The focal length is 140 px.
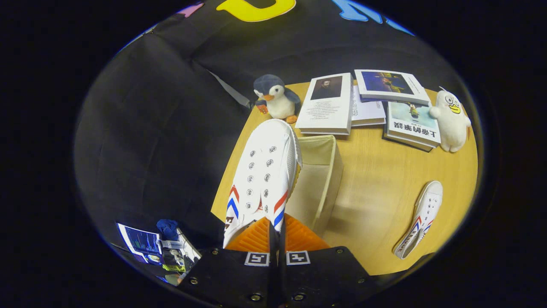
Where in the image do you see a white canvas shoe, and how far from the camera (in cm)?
[263, 171], 14.6 cm

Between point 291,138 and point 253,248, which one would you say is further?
point 291,138

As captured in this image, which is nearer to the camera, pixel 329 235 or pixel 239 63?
pixel 329 235

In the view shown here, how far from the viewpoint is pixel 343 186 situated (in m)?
0.351

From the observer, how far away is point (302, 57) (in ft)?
1.636

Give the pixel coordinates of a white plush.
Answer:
(449, 122)

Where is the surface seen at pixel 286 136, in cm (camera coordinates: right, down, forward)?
(0.9, -2.8, 14.7)

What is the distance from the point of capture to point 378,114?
29.4cm

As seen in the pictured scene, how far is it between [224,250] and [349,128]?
0.380 metres

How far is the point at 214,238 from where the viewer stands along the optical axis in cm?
97.5

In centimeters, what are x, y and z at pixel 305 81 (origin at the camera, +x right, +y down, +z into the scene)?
(15.2, -50.1, 66.3)

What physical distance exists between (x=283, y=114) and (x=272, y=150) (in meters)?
0.399

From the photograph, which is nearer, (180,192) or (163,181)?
(163,181)

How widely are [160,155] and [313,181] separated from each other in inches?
33.07

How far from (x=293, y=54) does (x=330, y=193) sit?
70.4 centimetres

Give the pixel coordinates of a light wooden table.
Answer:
(375, 188)

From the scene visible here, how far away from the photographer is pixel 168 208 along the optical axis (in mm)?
671

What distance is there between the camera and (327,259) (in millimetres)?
57

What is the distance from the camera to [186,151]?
0.767 m

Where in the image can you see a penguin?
(275, 97)

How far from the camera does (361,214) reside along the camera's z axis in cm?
29.1

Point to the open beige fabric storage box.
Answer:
(324,175)
